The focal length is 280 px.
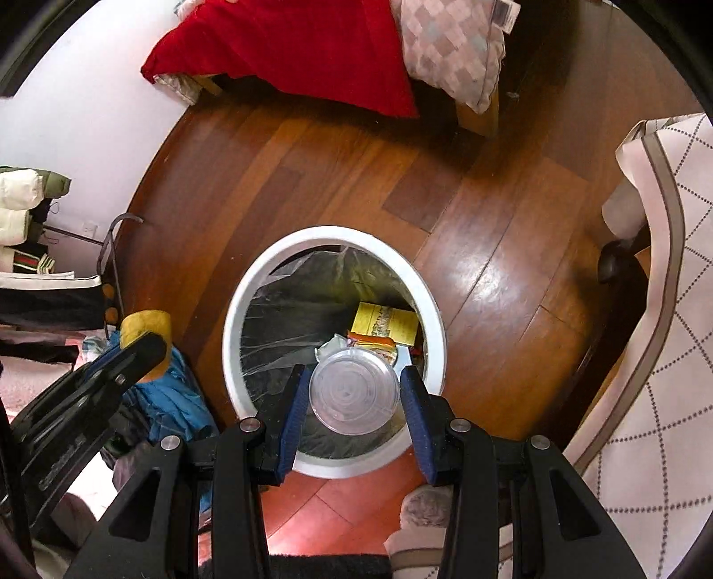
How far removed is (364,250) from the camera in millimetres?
241

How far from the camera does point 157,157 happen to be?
1042mm

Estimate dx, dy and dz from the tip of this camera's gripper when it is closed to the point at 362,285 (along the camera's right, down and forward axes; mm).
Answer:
(8, -60, 242)

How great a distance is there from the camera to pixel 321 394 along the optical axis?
0.398 ft

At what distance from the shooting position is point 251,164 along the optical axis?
727 millimetres

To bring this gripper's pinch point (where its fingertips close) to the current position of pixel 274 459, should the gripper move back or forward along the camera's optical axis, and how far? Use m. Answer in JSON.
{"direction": "back", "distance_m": 0.061}

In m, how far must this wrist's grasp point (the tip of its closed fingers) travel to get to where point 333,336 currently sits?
0.307

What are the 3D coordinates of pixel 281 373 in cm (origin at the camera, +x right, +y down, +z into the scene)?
(-9.8, 9.5, 35.0)

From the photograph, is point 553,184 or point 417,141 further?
point 417,141

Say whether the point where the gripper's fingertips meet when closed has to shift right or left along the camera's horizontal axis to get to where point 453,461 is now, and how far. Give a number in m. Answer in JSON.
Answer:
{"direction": "right", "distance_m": 0.028}

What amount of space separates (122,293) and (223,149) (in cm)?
87.2

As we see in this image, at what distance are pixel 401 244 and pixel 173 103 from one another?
1467 millimetres

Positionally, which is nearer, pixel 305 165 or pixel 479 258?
pixel 479 258

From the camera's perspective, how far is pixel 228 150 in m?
0.800

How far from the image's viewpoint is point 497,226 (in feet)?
1.451

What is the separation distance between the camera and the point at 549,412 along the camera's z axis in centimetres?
36.2

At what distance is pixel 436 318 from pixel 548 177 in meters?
0.464

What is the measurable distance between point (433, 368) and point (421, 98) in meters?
0.661

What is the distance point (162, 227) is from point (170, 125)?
26.69 inches

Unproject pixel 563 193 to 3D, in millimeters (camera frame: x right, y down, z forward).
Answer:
(408, -213, 392)

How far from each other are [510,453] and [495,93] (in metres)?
0.525

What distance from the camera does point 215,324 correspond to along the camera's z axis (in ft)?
2.230

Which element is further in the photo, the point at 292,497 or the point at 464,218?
the point at 292,497

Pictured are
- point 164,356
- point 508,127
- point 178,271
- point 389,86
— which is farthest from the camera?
point 178,271

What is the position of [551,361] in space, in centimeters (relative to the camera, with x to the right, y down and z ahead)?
(33.6, 10.0, 37.5)

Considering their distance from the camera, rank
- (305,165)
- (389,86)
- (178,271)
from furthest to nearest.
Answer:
(178,271) > (305,165) > (389,86)

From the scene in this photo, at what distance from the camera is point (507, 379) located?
0.403 metres
